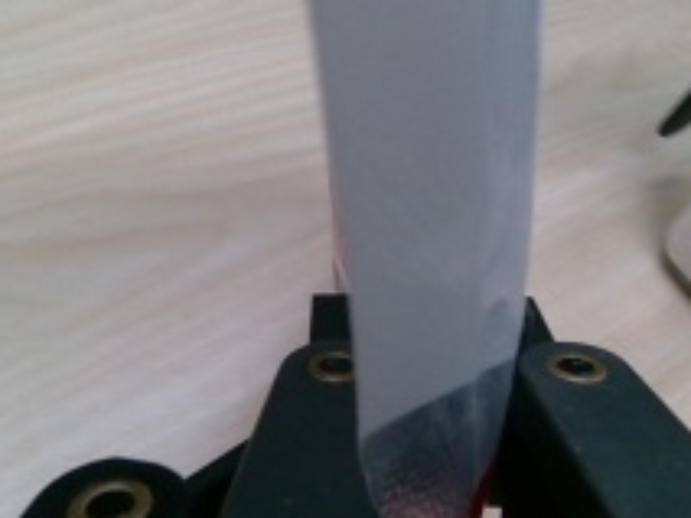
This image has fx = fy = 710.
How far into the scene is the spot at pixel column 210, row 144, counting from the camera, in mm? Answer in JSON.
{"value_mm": 232}
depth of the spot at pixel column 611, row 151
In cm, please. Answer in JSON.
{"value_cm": 28.1}
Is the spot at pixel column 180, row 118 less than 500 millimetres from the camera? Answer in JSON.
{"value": true}
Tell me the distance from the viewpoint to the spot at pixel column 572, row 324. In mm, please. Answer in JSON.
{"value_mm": 212}
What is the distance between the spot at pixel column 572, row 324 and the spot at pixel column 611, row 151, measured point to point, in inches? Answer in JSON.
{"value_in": 4.0}
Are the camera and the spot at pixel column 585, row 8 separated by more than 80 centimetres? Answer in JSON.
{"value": false}
